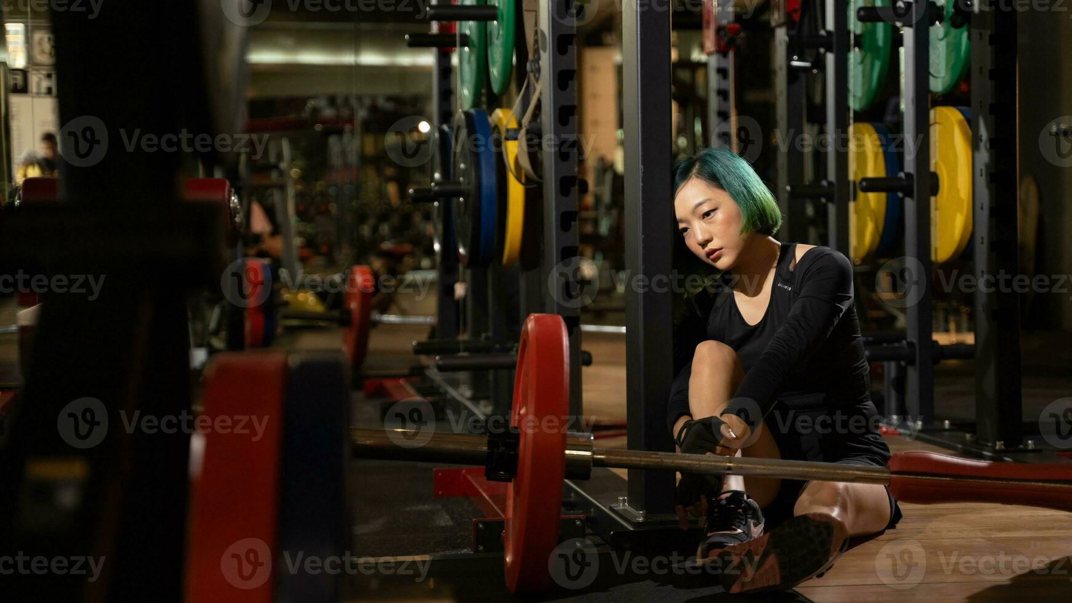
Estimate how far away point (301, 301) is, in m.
5.699
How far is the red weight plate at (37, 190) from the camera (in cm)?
168.0
